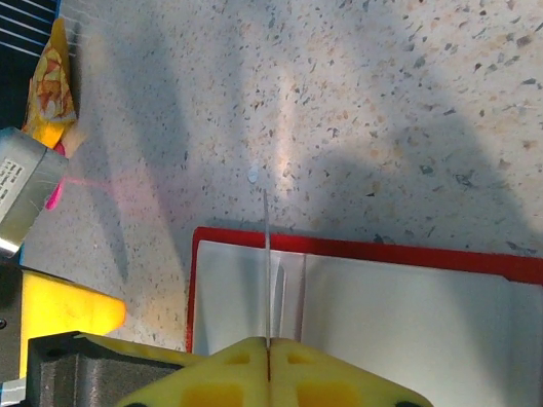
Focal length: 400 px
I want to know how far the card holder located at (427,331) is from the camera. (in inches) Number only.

4.4

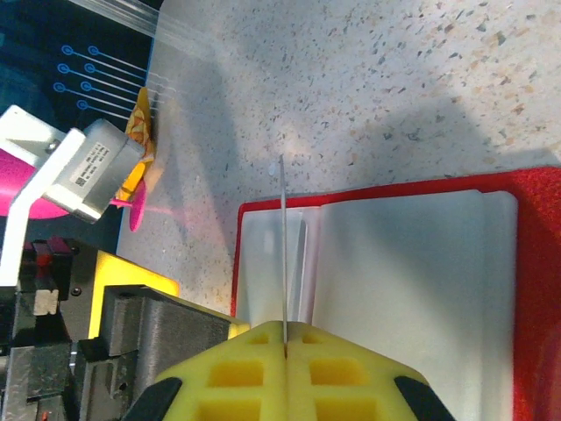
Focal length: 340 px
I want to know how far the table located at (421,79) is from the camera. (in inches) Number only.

4.9

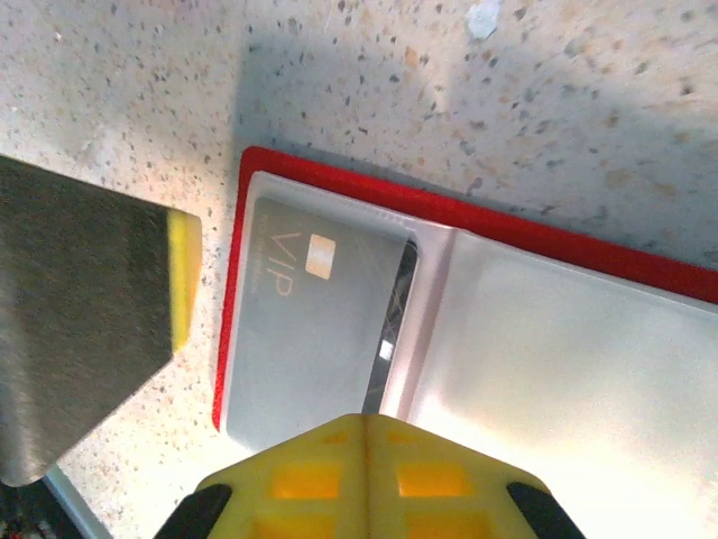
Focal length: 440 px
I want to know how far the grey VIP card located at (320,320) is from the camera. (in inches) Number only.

5.2

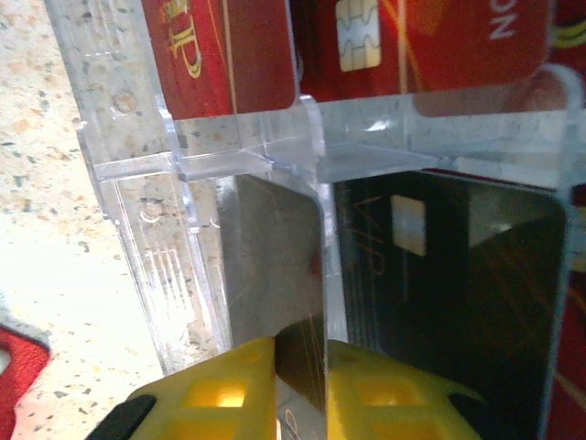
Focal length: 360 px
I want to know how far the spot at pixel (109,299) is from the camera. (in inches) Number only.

5.3

